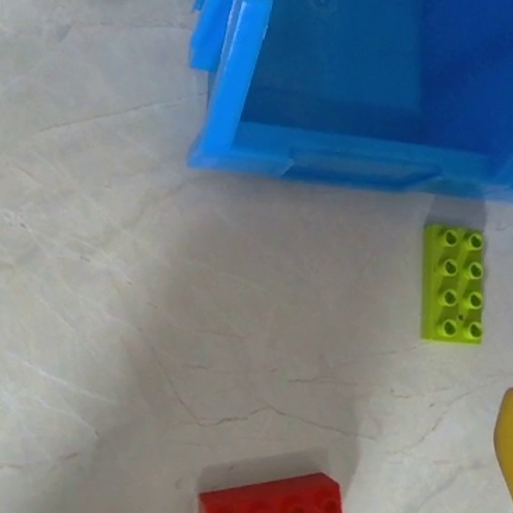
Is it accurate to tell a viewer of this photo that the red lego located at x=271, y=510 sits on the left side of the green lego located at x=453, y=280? yes
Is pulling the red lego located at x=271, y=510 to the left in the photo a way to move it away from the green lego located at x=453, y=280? yes
